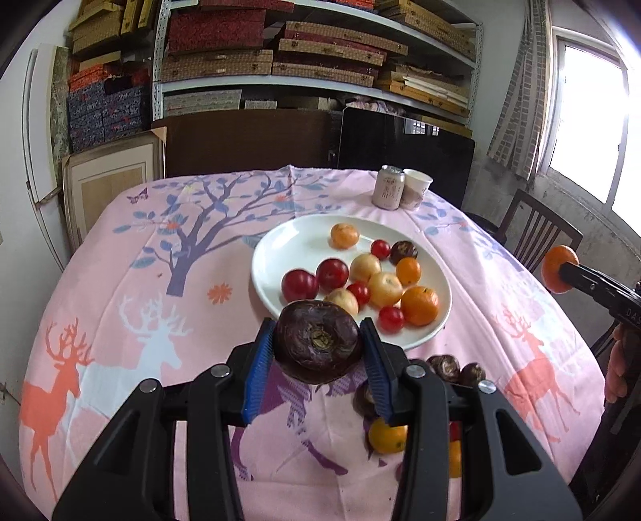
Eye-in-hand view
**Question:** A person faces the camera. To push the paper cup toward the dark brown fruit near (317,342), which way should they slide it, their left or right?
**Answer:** Right.

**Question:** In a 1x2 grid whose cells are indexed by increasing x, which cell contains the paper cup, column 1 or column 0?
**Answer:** Column 1.

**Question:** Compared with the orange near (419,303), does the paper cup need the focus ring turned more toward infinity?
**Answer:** Yes.

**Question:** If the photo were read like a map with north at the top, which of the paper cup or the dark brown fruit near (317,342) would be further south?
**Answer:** The dark brown fruit.

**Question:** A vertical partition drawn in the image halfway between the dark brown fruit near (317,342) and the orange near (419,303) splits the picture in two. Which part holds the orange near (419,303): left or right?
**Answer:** Right.

